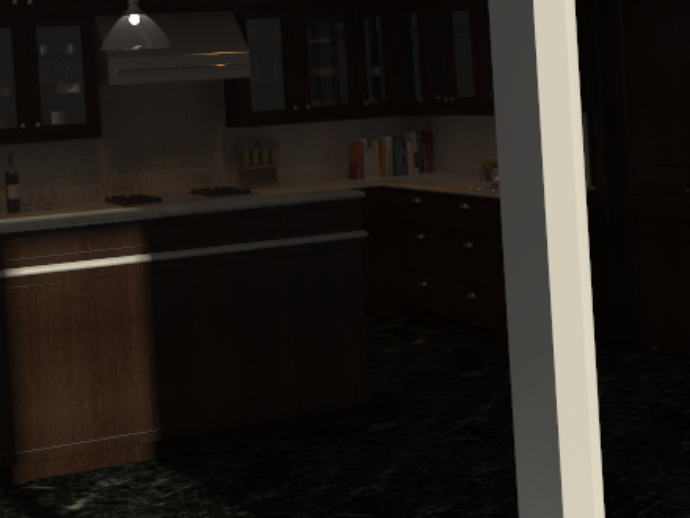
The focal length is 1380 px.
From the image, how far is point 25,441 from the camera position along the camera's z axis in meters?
5.95

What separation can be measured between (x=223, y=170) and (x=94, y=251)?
3685 millimetres

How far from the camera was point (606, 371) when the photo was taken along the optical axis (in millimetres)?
7341

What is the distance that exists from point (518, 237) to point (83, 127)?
6.80 meters

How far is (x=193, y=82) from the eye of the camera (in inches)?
373

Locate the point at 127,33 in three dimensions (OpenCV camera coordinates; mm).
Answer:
(-962, -998, 6107)

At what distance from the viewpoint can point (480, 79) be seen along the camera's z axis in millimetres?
8619

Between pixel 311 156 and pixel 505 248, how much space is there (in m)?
7.40

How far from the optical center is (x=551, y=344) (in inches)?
94.7

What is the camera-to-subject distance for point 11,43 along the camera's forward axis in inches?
342

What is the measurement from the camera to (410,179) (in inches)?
373

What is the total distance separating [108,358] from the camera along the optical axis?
6051 millimetres

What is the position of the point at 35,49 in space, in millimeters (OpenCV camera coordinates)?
(-1957, -1327, 8748)

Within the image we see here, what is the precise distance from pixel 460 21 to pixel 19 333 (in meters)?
4.01

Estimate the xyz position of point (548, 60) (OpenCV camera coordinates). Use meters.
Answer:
(0.35, -0.34, 2.35)

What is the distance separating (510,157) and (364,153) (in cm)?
737

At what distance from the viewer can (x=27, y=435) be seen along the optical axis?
595 centimetres
